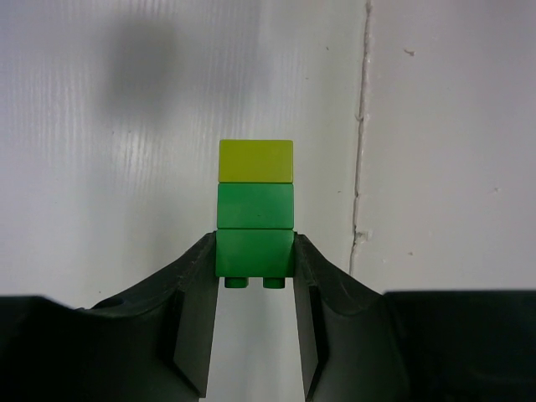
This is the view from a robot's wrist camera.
Measured across, the green brick at (248, 205) comes to 2 centimetres.
Along its longest axis, the green brick at (248, 205) measures 3 centimetres.
